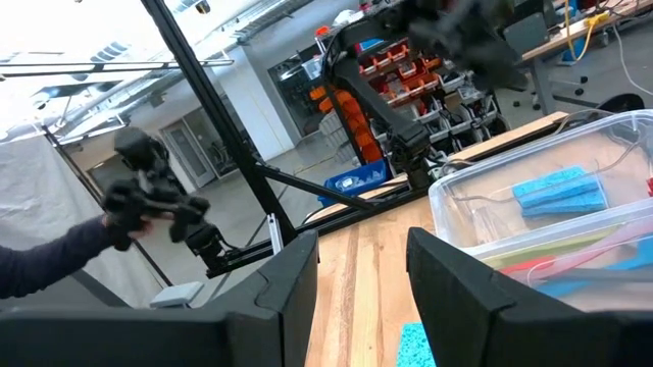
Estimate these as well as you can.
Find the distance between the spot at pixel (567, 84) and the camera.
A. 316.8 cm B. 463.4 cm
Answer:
A
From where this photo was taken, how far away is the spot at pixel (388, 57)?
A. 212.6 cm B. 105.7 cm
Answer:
A
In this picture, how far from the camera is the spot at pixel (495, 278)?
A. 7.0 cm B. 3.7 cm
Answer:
A
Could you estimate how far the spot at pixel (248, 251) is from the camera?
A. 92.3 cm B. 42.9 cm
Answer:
A
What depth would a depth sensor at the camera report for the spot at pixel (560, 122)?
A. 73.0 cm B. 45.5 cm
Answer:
A
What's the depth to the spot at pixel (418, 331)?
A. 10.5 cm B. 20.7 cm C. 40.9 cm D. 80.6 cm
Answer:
C
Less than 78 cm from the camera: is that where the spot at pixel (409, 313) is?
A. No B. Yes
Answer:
B
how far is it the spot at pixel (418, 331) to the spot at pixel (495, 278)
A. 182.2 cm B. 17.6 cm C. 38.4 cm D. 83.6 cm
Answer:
C
